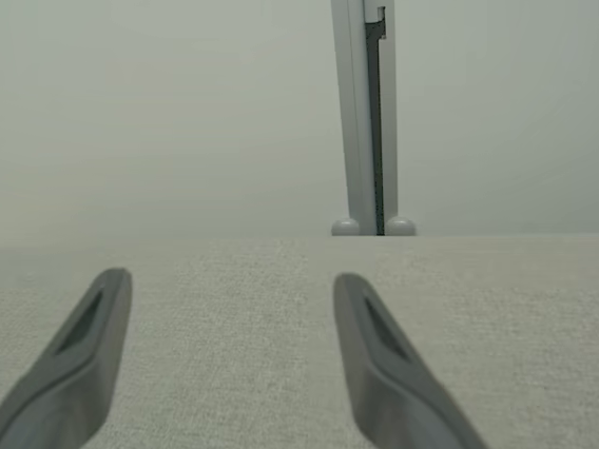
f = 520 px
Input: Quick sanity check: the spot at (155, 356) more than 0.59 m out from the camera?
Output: No
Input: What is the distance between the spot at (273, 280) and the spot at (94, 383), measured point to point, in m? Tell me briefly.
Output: 0.278 m
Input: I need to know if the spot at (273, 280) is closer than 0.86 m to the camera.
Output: Yes
